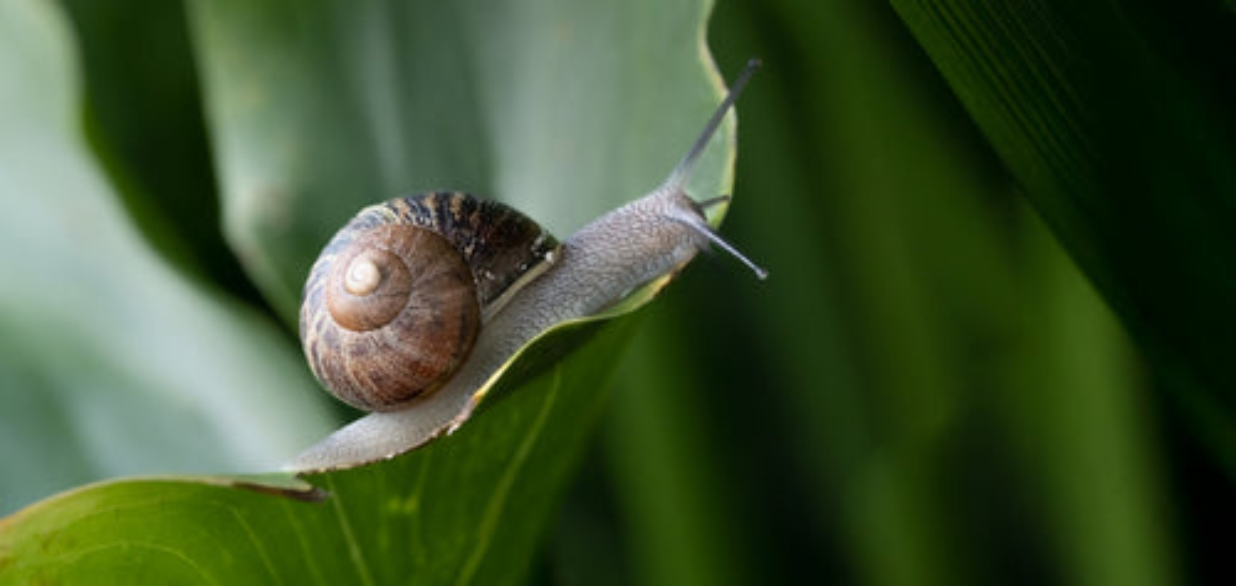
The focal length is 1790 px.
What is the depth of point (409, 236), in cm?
20.0
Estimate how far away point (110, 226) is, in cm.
24.2
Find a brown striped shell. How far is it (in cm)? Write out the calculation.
Location: (414, 293)
Edge pixels: (312, 369), (517, 211)
Apparent size = sqrt((517 - 312)^2 + (369 - 211)^2) = 259 px
Physical size: about 2.9 cm
Depth = focal length * physical size / apparent size = 1790 * 2.9 / 259 = 20.0 cm
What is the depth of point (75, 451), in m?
0.231
